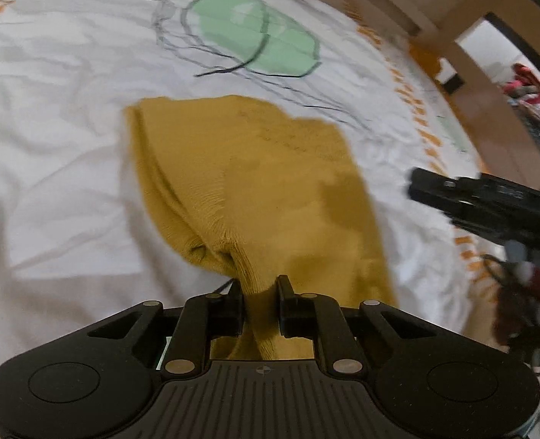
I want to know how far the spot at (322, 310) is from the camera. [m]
About 0.092 metres.
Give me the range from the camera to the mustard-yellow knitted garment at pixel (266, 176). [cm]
About 20.9 centimetres.
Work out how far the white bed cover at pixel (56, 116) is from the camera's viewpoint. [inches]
About 6.4 inches.
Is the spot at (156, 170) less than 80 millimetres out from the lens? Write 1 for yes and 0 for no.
0
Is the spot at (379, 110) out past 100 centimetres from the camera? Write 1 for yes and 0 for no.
0
